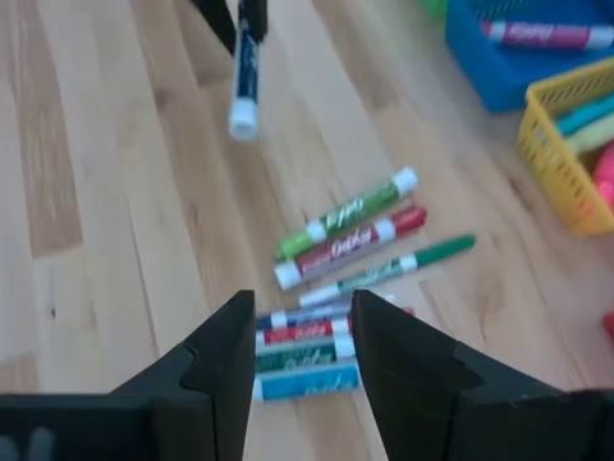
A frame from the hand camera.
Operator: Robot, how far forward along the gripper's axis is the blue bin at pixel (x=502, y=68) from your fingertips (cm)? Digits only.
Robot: 22.3
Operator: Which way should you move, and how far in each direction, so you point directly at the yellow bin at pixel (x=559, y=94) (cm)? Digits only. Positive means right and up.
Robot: +20.1, +4.5
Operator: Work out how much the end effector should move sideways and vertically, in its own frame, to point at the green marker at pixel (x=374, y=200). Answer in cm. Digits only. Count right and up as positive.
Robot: +7.2, -3.2
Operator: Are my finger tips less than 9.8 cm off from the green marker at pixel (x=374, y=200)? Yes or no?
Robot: no
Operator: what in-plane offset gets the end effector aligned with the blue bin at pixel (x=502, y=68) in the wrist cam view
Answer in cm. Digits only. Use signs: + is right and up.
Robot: +16.0, +6.2
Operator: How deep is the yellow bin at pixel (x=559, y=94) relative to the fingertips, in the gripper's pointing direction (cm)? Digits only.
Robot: 21.7
